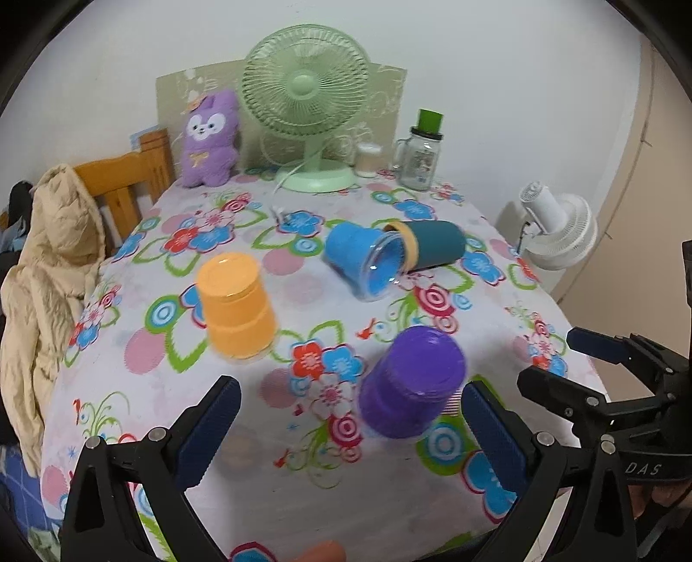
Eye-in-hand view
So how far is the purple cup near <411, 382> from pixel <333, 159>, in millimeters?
The 3D distance between the purple cup near <411, 382> and pixel <333, 159> comes to 608mm.
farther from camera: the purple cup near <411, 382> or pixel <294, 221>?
In this photo, of the purple cup near <411, 382> and pixel <294, 221>, the more distant one is pixel <294, 221>.
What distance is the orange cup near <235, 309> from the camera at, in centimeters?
Relative to the camera, the orange cup near <235, 309> sits at a depth of 18.7cm.
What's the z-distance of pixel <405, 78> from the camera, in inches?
Along the camera's viewing axis, pixel <405, 78> is 17.9in out.
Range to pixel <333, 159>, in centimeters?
Relative to the camera, pixel <333, 159> sits at a depth of 59.5cm.
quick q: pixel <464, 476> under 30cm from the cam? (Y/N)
Y
